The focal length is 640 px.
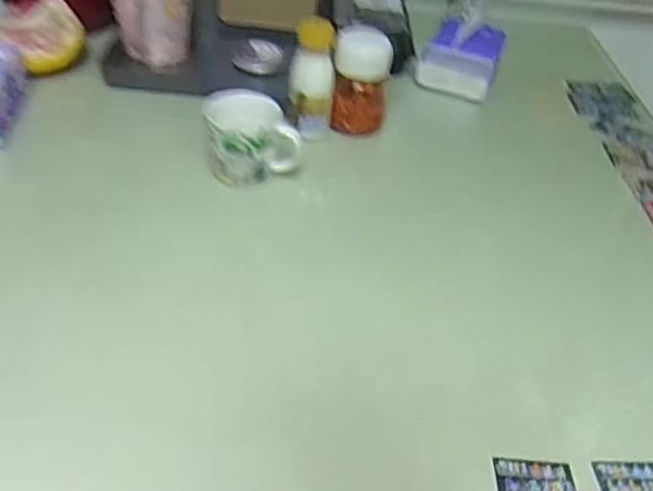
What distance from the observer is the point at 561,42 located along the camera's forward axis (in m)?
1.13

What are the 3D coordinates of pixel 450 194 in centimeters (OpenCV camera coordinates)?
(15.7, -6.5, 80.9)

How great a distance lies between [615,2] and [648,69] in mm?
143

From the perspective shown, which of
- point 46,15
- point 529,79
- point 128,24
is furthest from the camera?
point 529,79

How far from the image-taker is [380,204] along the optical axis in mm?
799

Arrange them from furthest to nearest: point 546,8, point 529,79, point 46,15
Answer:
1. point 546,8
2. point 529,79
3. point 46,15

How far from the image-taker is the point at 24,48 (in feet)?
2.64

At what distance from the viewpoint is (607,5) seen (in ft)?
3.78

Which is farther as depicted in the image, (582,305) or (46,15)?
(46,15)

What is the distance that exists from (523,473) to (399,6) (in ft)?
2.55

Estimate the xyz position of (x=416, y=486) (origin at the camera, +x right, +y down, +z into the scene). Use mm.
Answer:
(69, 183, 486)

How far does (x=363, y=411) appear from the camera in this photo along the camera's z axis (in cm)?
53.9

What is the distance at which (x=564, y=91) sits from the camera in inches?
38.86

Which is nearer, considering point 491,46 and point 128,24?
point 128,24

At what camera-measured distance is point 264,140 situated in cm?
67.5

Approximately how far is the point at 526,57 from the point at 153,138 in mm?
647

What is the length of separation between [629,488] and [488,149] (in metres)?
0.52

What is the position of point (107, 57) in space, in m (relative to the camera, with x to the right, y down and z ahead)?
(-0.299, -0.257, 0.873)

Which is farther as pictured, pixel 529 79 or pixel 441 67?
pixel 529 79

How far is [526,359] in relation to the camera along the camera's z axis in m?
0.56

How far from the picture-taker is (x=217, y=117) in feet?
2.18

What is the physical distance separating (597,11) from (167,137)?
83.8 cm

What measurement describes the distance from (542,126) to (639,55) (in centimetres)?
41.6
